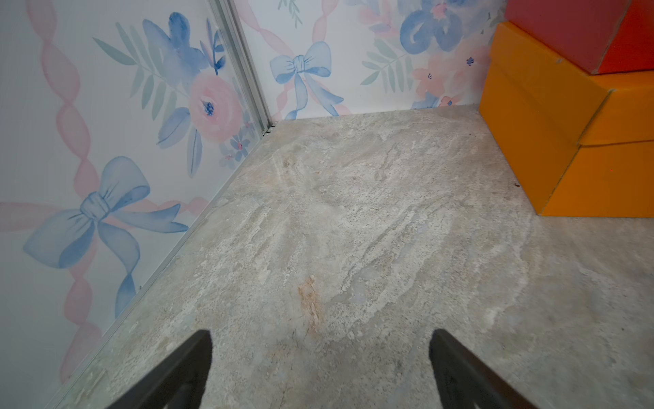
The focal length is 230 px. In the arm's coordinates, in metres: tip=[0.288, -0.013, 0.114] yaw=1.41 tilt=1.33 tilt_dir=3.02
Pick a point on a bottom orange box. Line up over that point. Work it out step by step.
Bottom orange box: pixel (552, 135)
Spot straight below the gripper: (350, 401)
Error right in the image ≈ 0.214 m
Error up in the image ≈ 0.164 m
Image right, in the arm's axes = (cos(yaw), sin(yaw)) = (cos(1.41), sin(1.41)) = (0.160, 0.987)
Image up, in the arm's axes = (-sin(yaw), cos(yaw)) = (-0.987, 0.160)
Move = error right * image right + error up * image up = 0.214 * (0.160, 0.987) + 0.164 * (-0.987, 0.160) = (-0.128, 0.237) m
New position = tip + move = (0.288, -0.013) + (-0.128, 0.237) = (0.160, 0.224) m
Length of the move = sqrt((-0.128)^2 + 0.237^2) = 0.269 m
Lined up before moving (within 0.02 m)? 0.269 >= 0.02, so no
